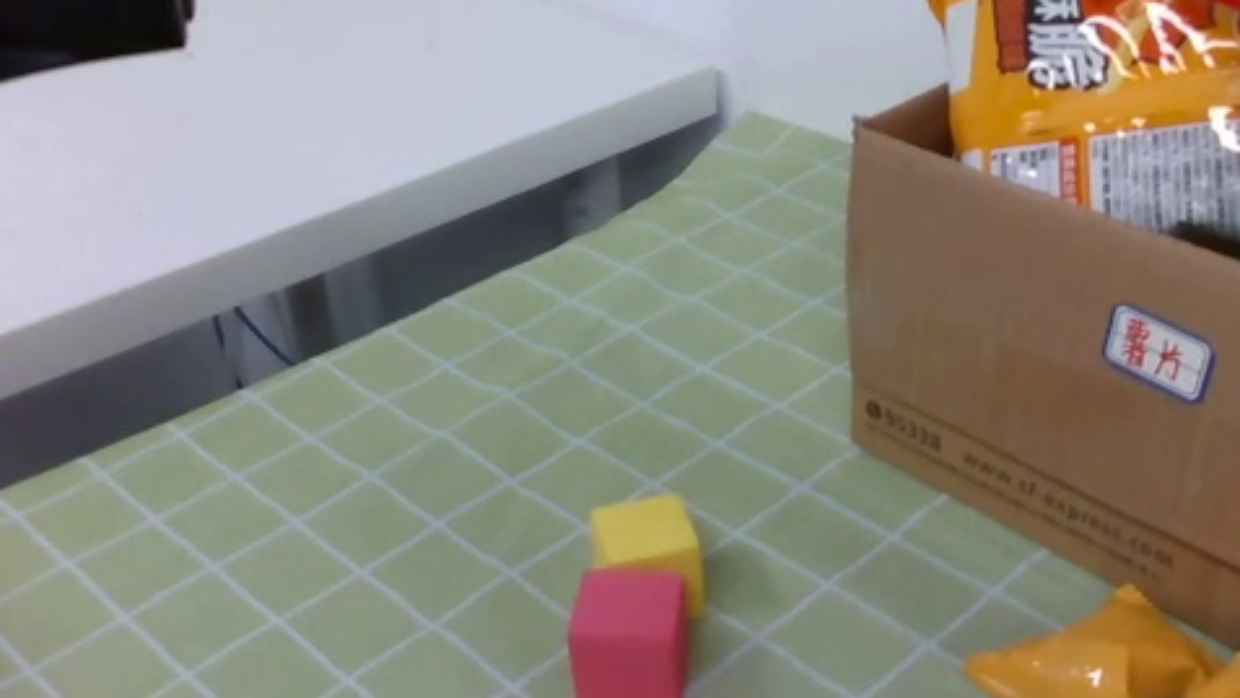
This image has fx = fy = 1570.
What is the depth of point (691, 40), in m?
1.015
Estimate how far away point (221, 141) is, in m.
0.959
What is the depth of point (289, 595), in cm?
63.2
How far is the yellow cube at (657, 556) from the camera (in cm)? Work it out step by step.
True size ~ 4.1 cm
Opposite edges: (592, 556), (701, 556)
Apparent size = 701 - 592 = 109 px
Depth = focal length * true size / apparent size = 1570 * 4.1 / 109 = 59.1 cm
